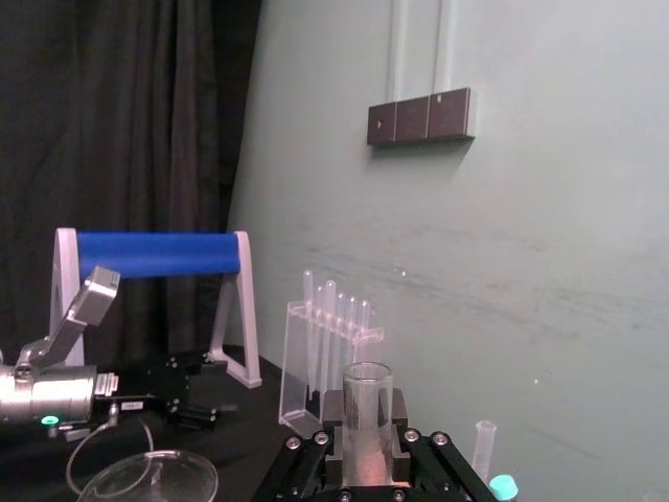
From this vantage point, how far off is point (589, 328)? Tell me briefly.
About 648 mm.
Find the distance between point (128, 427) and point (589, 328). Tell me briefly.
Estimated: 714 mm.
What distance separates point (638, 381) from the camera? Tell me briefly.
Depth: 600 mm.
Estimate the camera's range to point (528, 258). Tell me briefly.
719 mm.
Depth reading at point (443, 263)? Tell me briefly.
851 mm.
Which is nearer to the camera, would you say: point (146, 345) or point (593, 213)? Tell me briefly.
Point (593, 213), it seems.
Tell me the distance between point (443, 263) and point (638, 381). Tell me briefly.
The distance is about 377 mm.
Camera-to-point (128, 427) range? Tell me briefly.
Its depth is about 584 mm.
